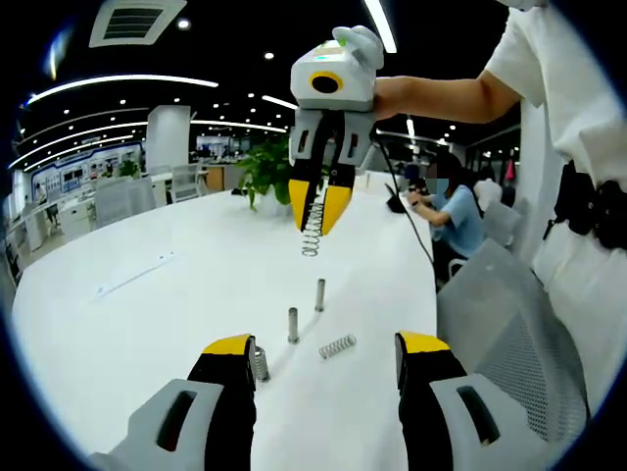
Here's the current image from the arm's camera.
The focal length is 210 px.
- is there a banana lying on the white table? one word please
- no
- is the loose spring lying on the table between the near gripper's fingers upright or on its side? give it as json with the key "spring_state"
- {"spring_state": "on its side"}
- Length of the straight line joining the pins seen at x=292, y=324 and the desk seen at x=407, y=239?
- 54.1 cm
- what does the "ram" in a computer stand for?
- random access memory
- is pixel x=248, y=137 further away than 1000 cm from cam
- no
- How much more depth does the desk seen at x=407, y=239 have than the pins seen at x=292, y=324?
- 41.8 cm
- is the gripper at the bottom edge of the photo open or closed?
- it's open
